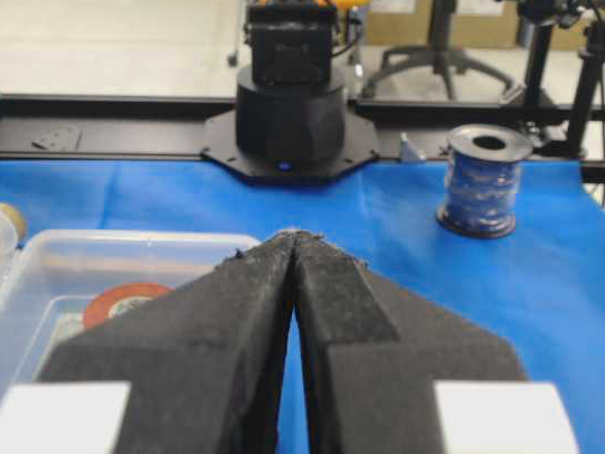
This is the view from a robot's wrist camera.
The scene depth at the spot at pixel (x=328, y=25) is 0.673 metres.
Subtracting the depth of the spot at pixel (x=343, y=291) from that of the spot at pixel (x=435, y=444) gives -0.039 metres.
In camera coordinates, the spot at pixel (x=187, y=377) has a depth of 0.089 metres.
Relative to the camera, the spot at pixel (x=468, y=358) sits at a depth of 0.090 metres.
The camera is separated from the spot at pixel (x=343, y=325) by 0.101 metres.
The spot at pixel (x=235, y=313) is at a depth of 0.107 metres.
